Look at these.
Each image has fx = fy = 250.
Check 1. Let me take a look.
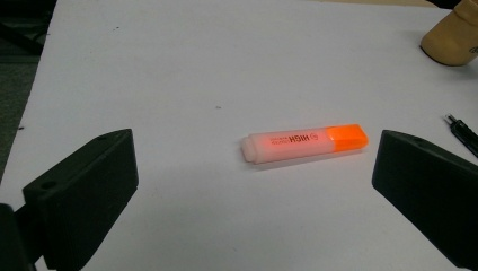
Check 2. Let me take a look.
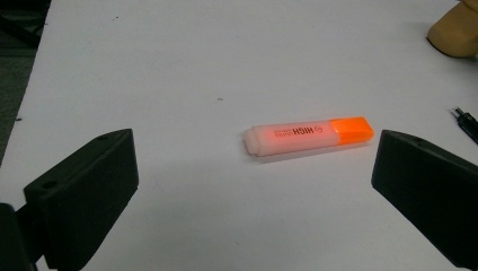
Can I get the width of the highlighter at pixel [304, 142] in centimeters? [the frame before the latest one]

2 centimetres

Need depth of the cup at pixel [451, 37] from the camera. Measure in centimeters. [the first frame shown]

35 centimetres

